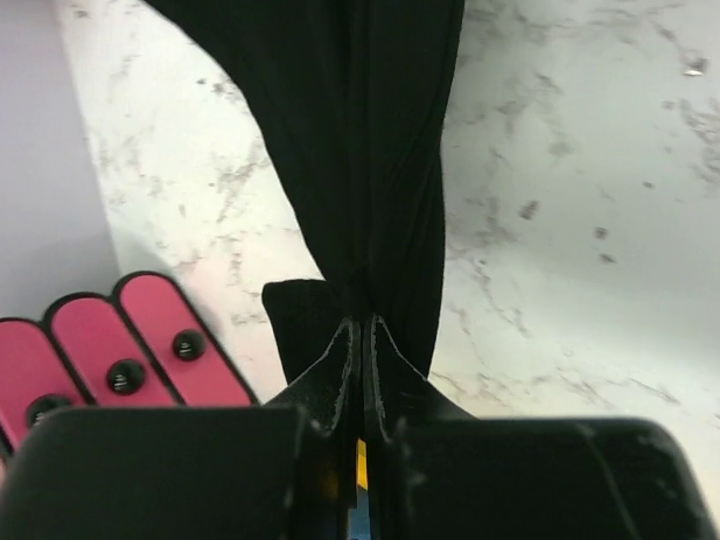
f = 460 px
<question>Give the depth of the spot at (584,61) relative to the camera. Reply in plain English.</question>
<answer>The spot at (584,61) lies at roughly 18.4 centimetres from the camera.</answer>
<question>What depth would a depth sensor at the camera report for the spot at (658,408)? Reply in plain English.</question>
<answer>From the lens, the spot at (658,408) is about 20.9 centimetres away.</answer>
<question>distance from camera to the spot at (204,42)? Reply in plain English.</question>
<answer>Seen from the camera, the spot at (204,42) lies at a depth of 30.3 centimetres.</answer>
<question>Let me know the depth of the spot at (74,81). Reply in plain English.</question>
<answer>The camera sees the spot at (74,81) at a depth of 47.3 centimetres.</answer>
